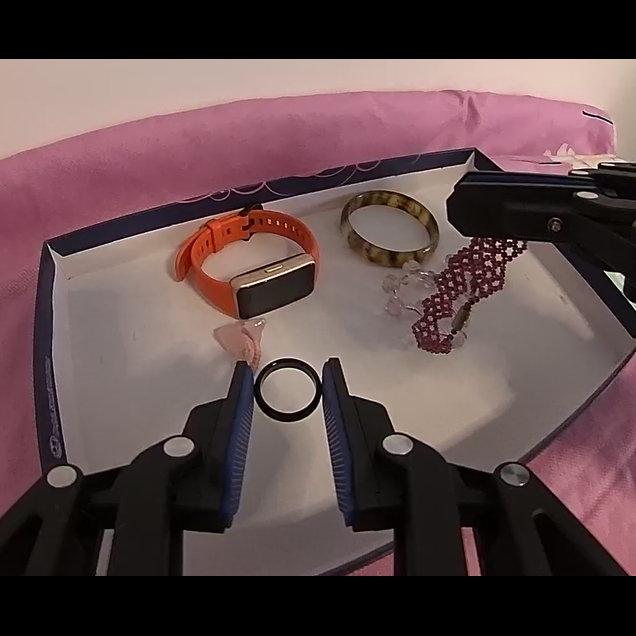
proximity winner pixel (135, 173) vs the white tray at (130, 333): The white tray at (130, 333)
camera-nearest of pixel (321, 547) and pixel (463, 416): Pixel (321, 547)
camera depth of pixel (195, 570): 5 inches
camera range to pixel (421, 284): 8 inches
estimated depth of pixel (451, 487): 3 inches
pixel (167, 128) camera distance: 9 inches
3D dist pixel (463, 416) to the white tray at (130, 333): 6 inches
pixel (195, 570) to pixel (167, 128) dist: 10 inches
